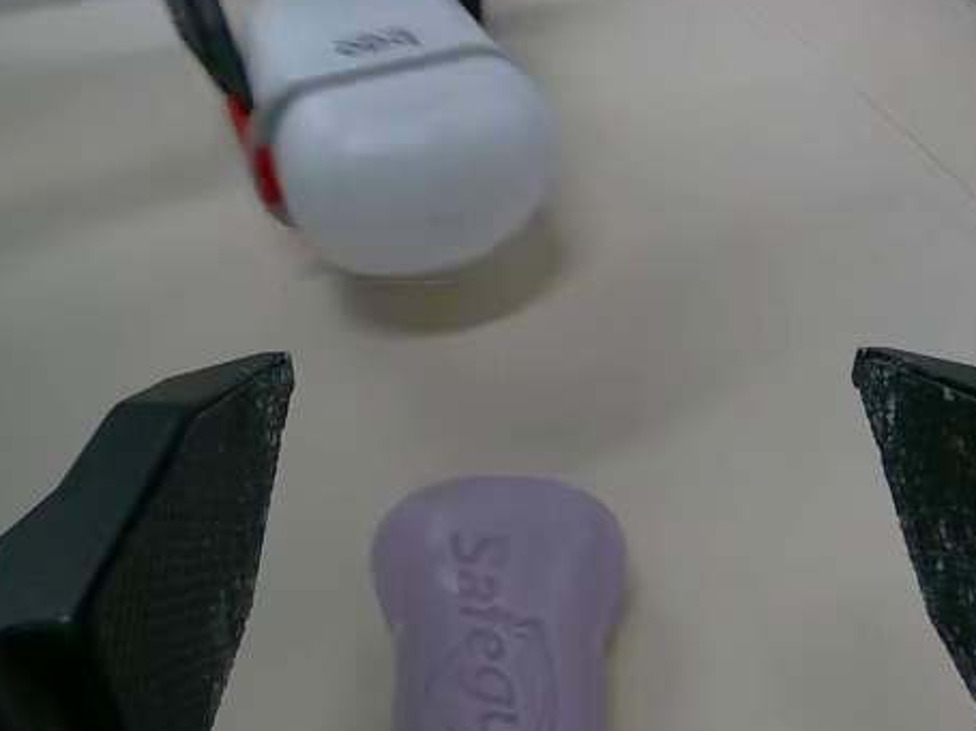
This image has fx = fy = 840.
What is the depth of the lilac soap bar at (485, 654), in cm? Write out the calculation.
Real size ~ 3.6 cm
Endpoints: (395, 656), (605, 652)
Size in the image = sqrt((605 - 395)**2 + (656 - 652)**2) = 210 px
Depth = focal length * real size / size in the image = 840 * 3.6 / 210 = 14.4 cm
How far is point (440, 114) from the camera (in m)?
0.190
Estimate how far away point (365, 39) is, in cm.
20.5
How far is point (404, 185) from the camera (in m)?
0.188
